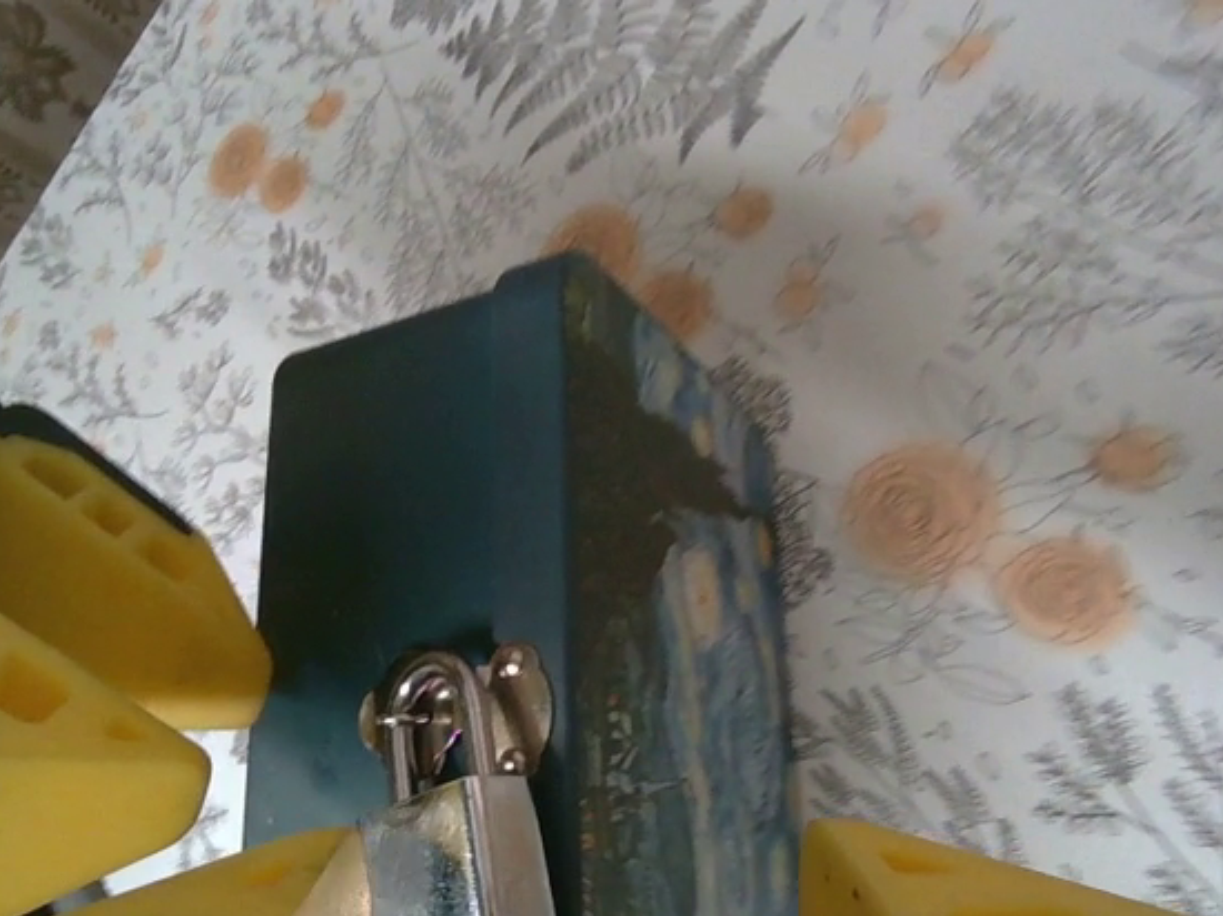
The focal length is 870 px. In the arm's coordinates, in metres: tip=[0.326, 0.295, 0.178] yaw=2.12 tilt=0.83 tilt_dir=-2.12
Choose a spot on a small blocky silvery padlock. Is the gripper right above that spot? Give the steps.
Small blocky silvery padlock: pixel (445, 874)
Going straight down, the gripper lands at: (855, 808)
Gap right in the image ≈ -0.033 m
Gap up in the image ≈ -0.003 m
Image right, in the arm's axes = (cos(yaw), sin(yaw)) = (cos(2.12), sin(2.12)) = (-0.522, 0.853)
Image up, in the arm's axes = (-sin(yaw), cos(yaw)) = (-0.853, -0.522)
Move = gap right × image right + gap up × image up = -0.033 × (-0.522, 0.853) + (-0.003) × (-0.853, -0.522) = (0.020, -0.027) m
Goal = tip + move = (0.326, 0.295) + (0.020, -0.027) = (0.346, 0.268) m
Distance to move = √(0.020² + (-0.027)²) = 0.034 m
Lined up (within 0.02 m)? 0.034 ≥ 0.02, so no
